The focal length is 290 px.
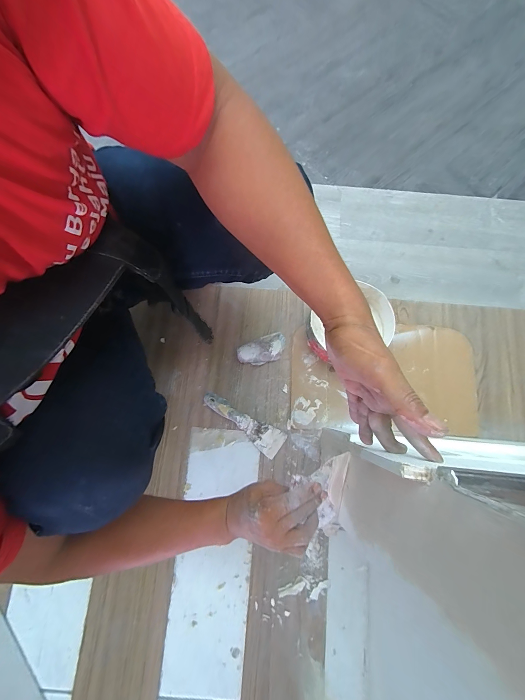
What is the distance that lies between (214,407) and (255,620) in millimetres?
407

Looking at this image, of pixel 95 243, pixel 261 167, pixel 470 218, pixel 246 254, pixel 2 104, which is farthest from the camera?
pixel 470 218

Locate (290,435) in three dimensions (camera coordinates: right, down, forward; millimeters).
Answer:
(60, 185, 618)

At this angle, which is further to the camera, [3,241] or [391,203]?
[391,203]

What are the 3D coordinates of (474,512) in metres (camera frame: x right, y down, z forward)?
(0.138, 0.106, 0.187)

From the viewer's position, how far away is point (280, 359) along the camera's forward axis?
0.65 m

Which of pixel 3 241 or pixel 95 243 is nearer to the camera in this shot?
pixel 3 241

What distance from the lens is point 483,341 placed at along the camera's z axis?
0.66 metres

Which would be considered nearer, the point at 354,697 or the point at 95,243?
the point at 95,243

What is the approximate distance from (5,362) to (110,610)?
23.74 inches

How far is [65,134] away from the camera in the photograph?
0.626 feet

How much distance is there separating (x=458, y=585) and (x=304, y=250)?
0.28 m

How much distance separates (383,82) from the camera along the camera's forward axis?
806 millimetres

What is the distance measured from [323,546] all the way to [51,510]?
510mm

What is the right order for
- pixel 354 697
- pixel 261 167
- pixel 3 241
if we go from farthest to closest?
1. pixel 354 697
2. pixel 261 167
3. pixel 3 241

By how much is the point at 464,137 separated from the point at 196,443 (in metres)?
1.06

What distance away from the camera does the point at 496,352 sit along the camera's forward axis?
0.66 meters

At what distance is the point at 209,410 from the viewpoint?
0.62 meters

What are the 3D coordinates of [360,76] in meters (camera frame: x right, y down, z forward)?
(0.277, -0.773, 0.810)

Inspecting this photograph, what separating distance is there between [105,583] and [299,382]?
55.5 centimetres

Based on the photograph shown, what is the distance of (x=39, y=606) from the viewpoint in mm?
551

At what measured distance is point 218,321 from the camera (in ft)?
2.19

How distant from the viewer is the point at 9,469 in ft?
0.77
